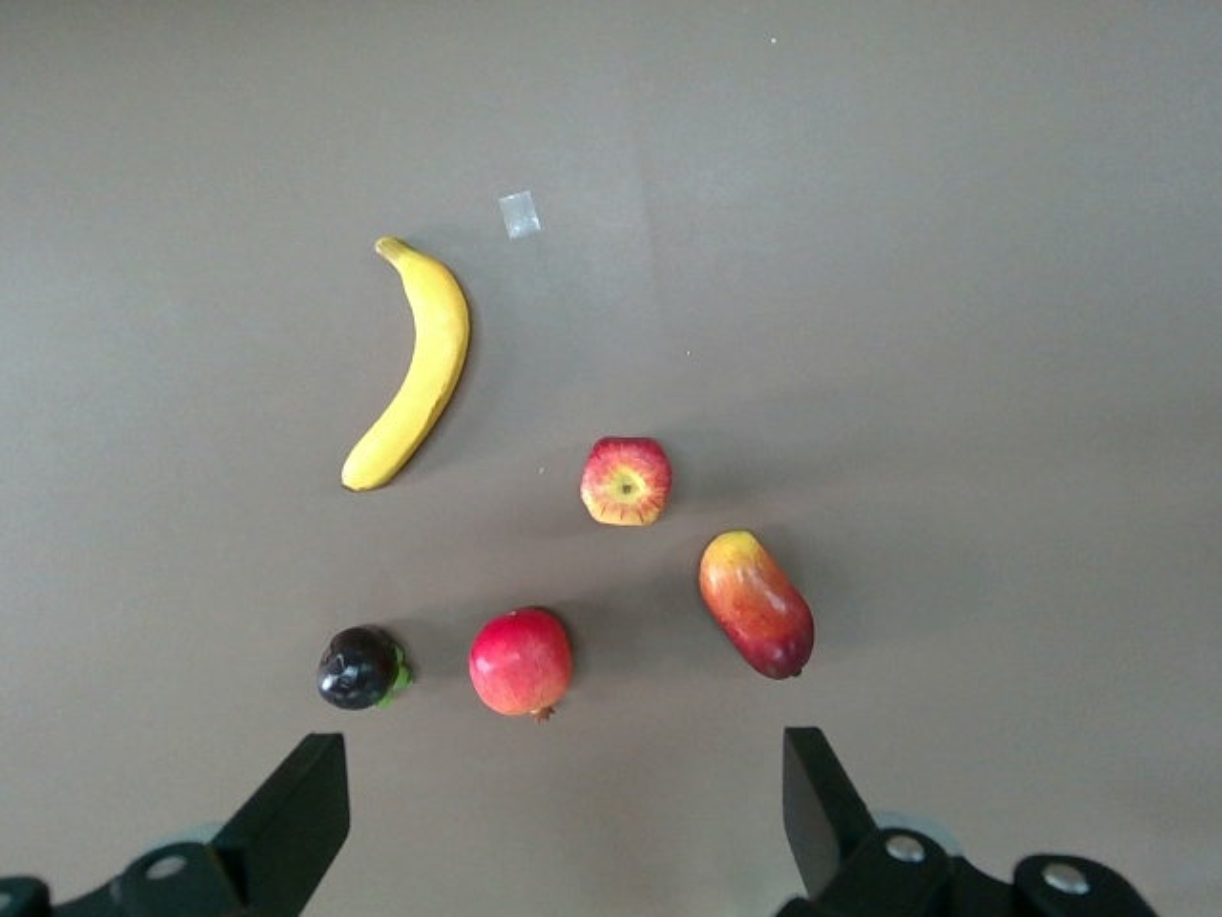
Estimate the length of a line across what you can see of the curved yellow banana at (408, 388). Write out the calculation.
Physical span ≈ 16.1 cm
Opposite edges: (395, 474), (428, 257)
Span in pixels = √((428 - 395)² + (474 - 257)²) = 219 px
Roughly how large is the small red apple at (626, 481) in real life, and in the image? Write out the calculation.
Physical span ≈ 6.3 cm
Opposite edges: (581, 481), (671, 481)
Span in pixels = 671 - 581 = 90 px
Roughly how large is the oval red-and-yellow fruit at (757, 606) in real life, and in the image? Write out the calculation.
Physical span ≈ 11.6 cm
Opposite edges: (710, 544), (803, 668)
Span in pixels = √((803 - 710)² + (668 - 544)²) = 155 px
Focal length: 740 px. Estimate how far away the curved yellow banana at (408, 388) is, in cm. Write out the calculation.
Depth = focal length · physical span / span in pixels = 740 · 16.1 / 219 = 54.4 cm
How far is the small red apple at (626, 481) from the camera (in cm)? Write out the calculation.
Depth = focal length · physical span / span in pixels = 740 · 6.3 / 90 = 51.8 cm
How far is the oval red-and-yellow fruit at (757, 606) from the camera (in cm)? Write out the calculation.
Depth = focal length · physical span / span in pixels = 740 · 11.6 / 155 = 55.4 cm
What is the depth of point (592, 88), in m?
0.525
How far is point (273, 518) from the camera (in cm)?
59.3
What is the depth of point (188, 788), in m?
0.641
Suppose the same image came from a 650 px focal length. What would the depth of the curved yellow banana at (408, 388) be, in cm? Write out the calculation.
Depth = focal length · physical span / span in pixels = 650 · 16.1 / 219 = 47.8 cm
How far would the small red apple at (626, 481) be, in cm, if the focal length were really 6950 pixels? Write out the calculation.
Depth = focal length · physical span / span in pixels = 6950 · 6.3 / 90 = 486.5 cm
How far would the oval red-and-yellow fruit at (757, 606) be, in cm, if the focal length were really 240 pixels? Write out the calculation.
Depth = focal length · physical span / span in pixels = 240 · 11.6 / 155 = 18.0 cm
